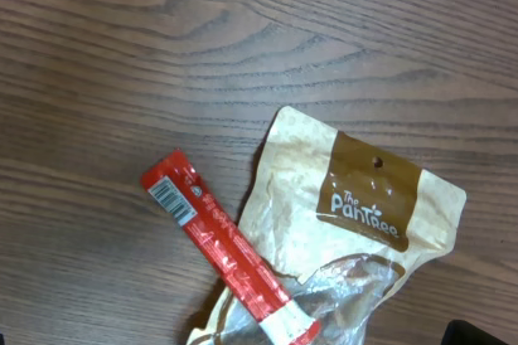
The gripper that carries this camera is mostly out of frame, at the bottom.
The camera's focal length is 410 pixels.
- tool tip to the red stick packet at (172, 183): 7 inches
